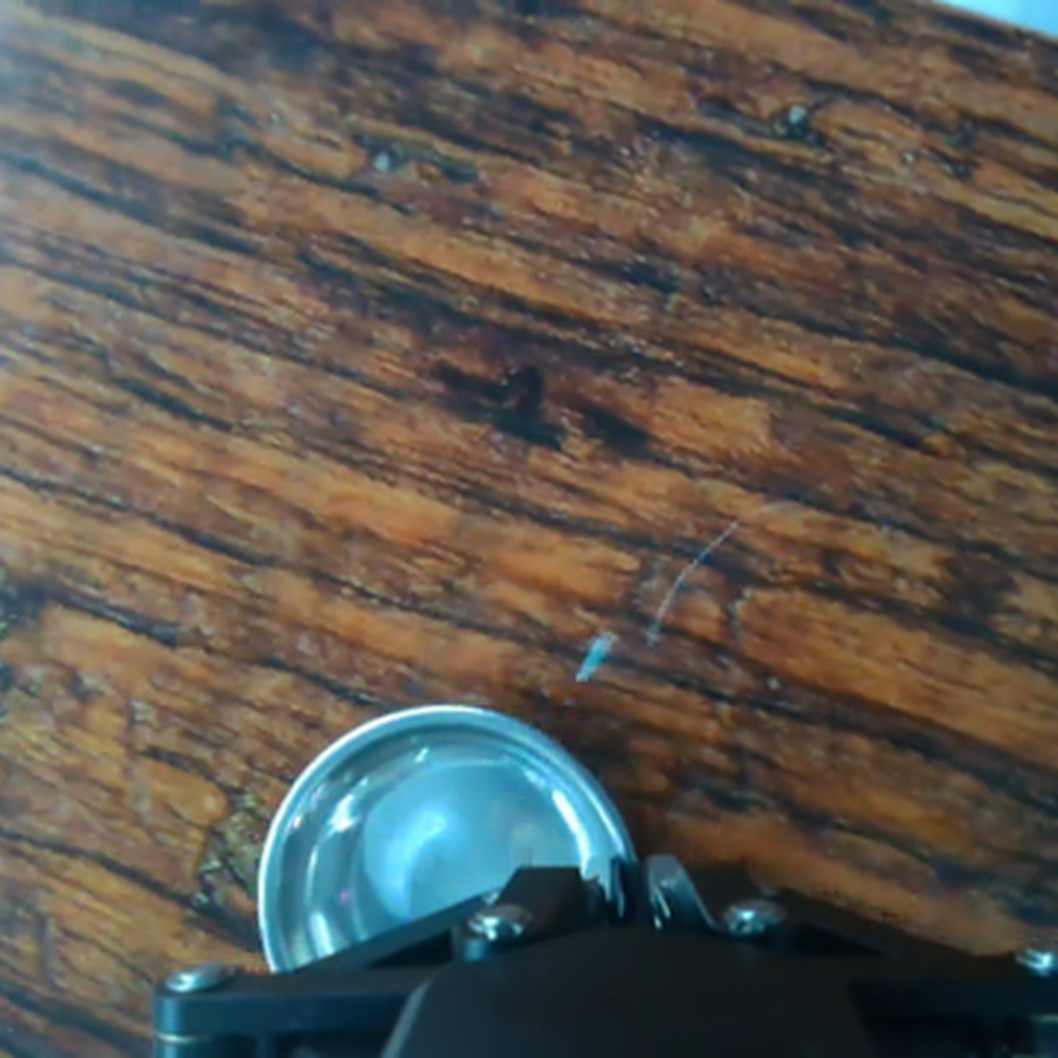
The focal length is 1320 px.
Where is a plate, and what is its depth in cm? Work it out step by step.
Location: (407, 841)
Edges: (260, 861), (591, 779)
Size in pixels = √((591 - 260)² + (861 - 779)²) = 341 px
Real size ≈ 6.1 cm
Distance = focal length · real size / size in pixels = 1320 · 6.1 / 341 = 23.6 cm
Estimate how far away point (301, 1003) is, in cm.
11.7
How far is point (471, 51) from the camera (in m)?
0.271
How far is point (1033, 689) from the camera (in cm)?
26.5
